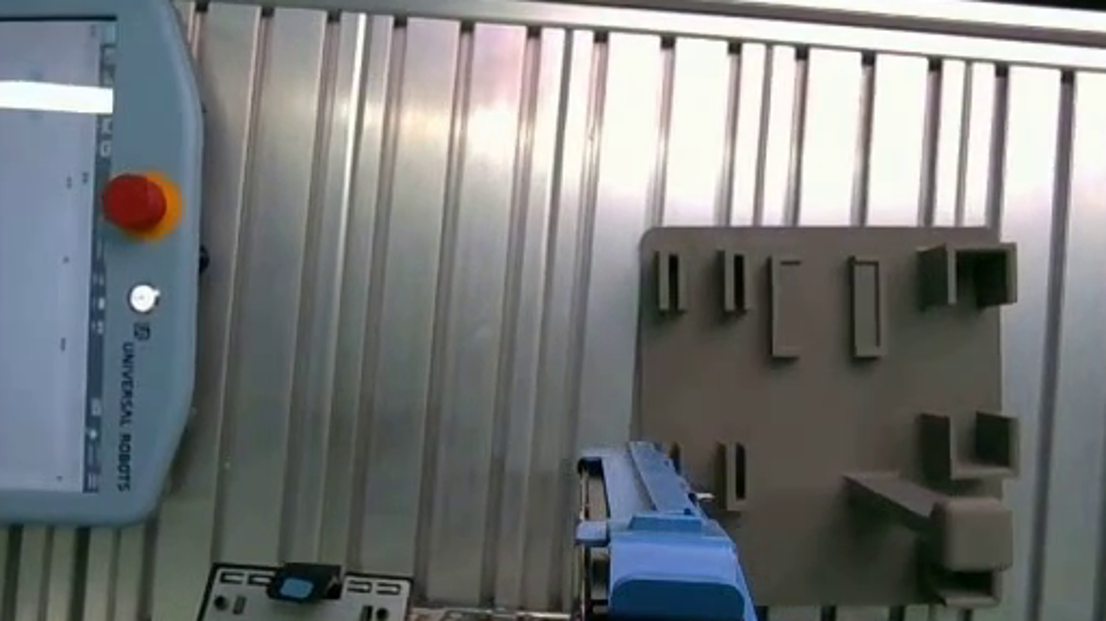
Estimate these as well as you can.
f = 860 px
Prompt: Do you know how wide the round knob at (133, 200) is (m)? Reply in plain English.
Response: Side to side, the width of the round knob at (133, 200) is about 0.030 m.

